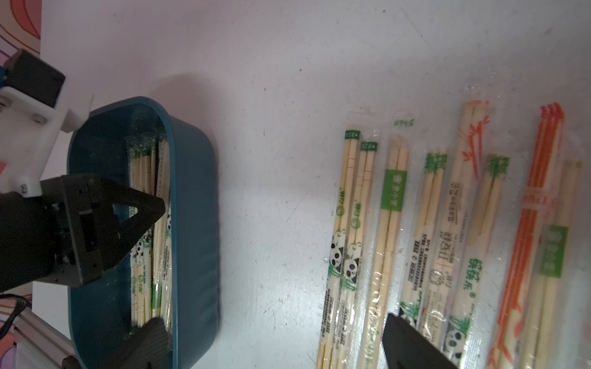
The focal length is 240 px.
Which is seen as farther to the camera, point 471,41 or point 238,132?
point 238,132

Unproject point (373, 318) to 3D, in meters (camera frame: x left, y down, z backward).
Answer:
(-0.056, 0.092, -0.179)

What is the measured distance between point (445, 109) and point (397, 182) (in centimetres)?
5.4

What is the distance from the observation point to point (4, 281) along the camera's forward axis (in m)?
0.13

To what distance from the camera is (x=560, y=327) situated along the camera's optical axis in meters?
0.14

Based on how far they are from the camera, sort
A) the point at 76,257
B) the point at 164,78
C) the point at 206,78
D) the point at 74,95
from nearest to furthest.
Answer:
the point at 76,257 < the point at 74,95 < the point at 206,78 < the point at 164,78

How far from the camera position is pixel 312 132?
0.670 feet

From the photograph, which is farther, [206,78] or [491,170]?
[206,78]

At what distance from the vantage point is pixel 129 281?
289 mm

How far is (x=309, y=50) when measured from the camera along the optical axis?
0.21 m

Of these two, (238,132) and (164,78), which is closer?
(238,132)

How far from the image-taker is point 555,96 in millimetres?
150

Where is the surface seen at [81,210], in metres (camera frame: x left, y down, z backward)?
(0.149, 0.017, -0.157)

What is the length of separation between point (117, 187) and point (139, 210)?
0.04 metres

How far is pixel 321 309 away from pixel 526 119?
0.18 m

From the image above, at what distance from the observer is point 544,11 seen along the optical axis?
0.507ft

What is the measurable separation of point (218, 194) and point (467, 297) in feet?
0.69

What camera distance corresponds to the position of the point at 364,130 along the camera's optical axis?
7.43 inches

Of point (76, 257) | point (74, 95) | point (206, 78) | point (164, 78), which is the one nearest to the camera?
point (76, 257)

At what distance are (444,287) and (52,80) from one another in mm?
304

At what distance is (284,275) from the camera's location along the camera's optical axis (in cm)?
21.0

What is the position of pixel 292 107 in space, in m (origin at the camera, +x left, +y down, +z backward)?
(0.004, -0.062, -0.212)

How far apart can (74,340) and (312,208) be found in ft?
0.93
